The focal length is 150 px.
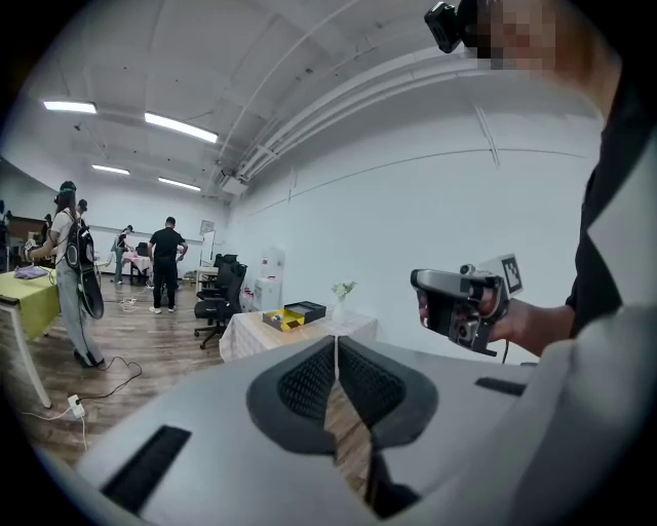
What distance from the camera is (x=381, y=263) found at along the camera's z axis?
1.301 m

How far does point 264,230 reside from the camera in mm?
2772

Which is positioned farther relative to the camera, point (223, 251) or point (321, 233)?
point (223, 251)

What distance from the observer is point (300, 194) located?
216.3cm

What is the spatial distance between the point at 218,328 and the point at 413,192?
8.690ft

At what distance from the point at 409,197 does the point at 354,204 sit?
0.548 metres

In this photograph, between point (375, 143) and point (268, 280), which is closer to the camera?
point (375, 143)

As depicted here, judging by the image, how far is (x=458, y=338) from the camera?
18.6 cm

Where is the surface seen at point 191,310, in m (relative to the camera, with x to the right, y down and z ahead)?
(-2.590, 0.911, 2.254)

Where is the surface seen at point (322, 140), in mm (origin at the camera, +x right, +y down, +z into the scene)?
(-114, -1879, 2029)

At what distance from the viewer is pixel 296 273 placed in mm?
2019

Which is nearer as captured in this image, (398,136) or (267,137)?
(398,136)

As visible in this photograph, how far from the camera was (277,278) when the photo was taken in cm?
219.1

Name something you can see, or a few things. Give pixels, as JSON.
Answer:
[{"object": "box", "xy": [282, 321]}]

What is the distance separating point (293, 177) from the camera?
7.713 ft

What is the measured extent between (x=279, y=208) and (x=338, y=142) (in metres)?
1.389

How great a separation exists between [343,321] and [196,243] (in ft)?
19.360

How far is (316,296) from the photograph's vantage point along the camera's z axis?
174.1cm
